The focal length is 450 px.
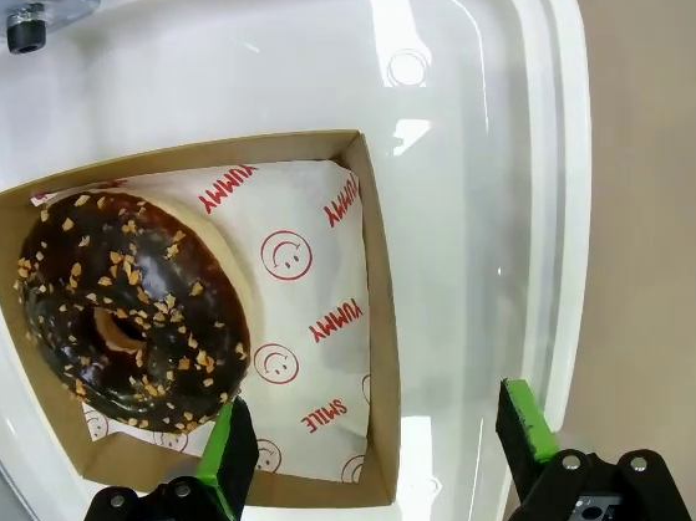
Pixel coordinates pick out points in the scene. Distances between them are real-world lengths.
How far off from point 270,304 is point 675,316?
171 mm

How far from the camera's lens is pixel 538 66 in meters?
0.112

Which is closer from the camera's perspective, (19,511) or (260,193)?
(260,193)

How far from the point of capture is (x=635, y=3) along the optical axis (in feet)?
0.396

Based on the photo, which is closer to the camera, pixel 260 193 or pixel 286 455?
pixel 260 193

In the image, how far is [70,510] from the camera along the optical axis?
0.721 feet

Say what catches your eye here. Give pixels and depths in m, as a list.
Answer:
- chocolate donut [131, 310]: 0.122 m

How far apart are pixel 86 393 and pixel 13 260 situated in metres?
0.057

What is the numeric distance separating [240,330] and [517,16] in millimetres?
125

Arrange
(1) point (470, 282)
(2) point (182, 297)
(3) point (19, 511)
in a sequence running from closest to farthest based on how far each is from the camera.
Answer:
1. (2) point (182, 297)
2. (1) point (470, 282)
3. (3) point (19, 511)

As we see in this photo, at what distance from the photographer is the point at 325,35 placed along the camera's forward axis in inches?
4.82

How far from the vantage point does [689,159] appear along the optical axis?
0.138 metres

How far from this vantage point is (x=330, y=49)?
0.408 ft

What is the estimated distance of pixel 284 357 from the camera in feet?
0.537

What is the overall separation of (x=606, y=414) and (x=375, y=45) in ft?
0.603

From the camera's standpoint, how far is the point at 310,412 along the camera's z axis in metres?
0.172

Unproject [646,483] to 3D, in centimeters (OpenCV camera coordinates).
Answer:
(6.7, 4.9, 7.6)

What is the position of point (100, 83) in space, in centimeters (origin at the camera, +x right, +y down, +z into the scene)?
(-8.5, -6.2, 13.1)
